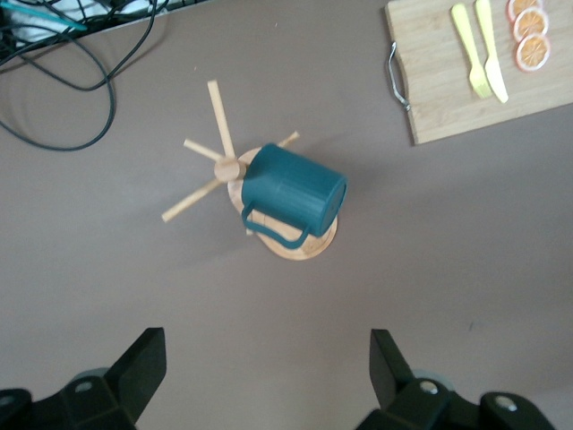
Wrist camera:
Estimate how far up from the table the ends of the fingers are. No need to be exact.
Roughly 0.46 metres.
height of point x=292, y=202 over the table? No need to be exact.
Roughly 0.25 metres.
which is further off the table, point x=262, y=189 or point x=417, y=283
Point x=262, y=189.
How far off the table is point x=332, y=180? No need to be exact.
Roughly 0.25 metres.
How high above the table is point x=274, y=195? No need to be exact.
Roughly 0.25 metres.
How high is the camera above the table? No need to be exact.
Roughly 0.62 metres.
